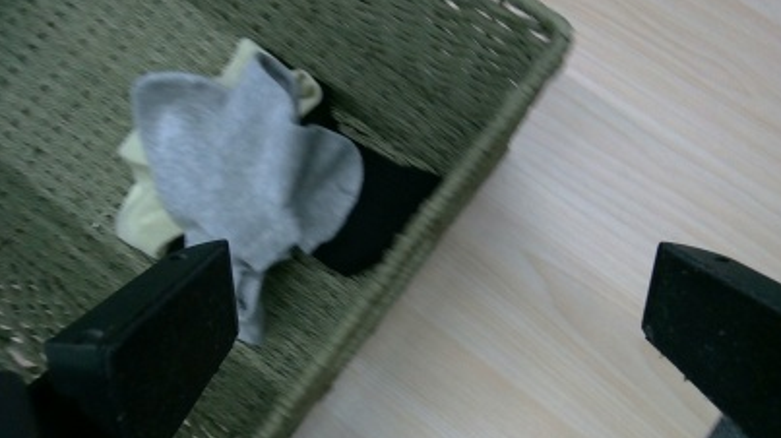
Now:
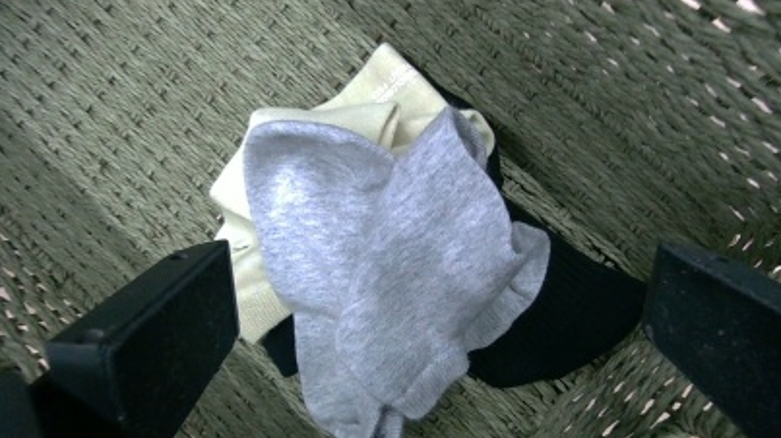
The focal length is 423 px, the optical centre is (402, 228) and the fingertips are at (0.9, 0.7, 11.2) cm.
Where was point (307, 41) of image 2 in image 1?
[195, 46]
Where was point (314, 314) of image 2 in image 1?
[199, 227]
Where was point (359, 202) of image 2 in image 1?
[220, 133]
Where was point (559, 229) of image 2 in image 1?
[385, 156]
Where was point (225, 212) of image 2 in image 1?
[132, 168]
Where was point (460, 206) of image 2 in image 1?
[266, 109]
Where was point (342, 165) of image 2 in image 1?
[204, 107]
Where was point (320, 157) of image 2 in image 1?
[190, 105]
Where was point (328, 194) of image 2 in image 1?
[197, 129]
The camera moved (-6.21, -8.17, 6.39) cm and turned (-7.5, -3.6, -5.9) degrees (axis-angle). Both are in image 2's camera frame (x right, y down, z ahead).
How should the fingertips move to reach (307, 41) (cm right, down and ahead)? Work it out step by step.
In image 1: (195, 46)
Lens distortion: small
With the camera's turn undone = (195, 46) rotated by (7.5, 3.6, 5.9) degrees = (237, -38)
Parallax in y = -38 - 41 = -79 px
Pixels from centre = -38 - 228 = -266 px
Depth = (focal length * move down - pixels from centre * move ahead) / parallax = (423 * (-8.17) - (-266) * 6.39) / (-79) = (-3455.91 - (-1699.74)) / (-79) = -1756.17 / (-79) = 22.2 cm
Right of the camera = (x - centre x) * depth / focal length = (307 - 402) * 22.2 / 423 = -5.0 cm
Down from the camera = (y - centre y) * depth / focal length = (41 - 228) * 22.2 / 423 = -9.8 cm
Offset = (right, down, depth) - fingertips = (-5.0, -9.8, 22.2) - (0.9, 0.7, 11.2) = (-5.9, -10.5, 11.0) cm
Is that point where the fingertips would close? no
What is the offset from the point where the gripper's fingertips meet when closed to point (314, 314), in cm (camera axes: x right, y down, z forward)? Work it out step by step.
In image 1: (199, 227)
Lens distortion: small
With the camera's turn undone = (199, 227) rotated by (7.5, 3.6, 5.9) degrees = (233, 153)
Parallax in y = 153 - 314 = -161 px
Pixels from centre = 153 - 228 = -75 px
Depth = (focal length * move down - pixels from centre * move ahead) / parallax = (423 * (-8.17) - (-75) * 6.39) / (-161) = (-3455.91 - (-479.25)) / (-161) = -2976.66 / (-161) = 18.5 cm
Right of the camera = (x - centre x) * depth / focal length = (314 - 402) * 18.5 / 423 = -3.8 cm
Down from the camera = (y - centre y) * depth / focal length = (314 - 228) * 18.5 / 423 = 3.8 cm
Offset = (right, down, depth) - fingertips = (-3.8, 3.8, 18.5) - (0.9, 0.7, 11.2) = (-4.7, 3.1, 7.3) cm
Is that point where the fingertips would close? no
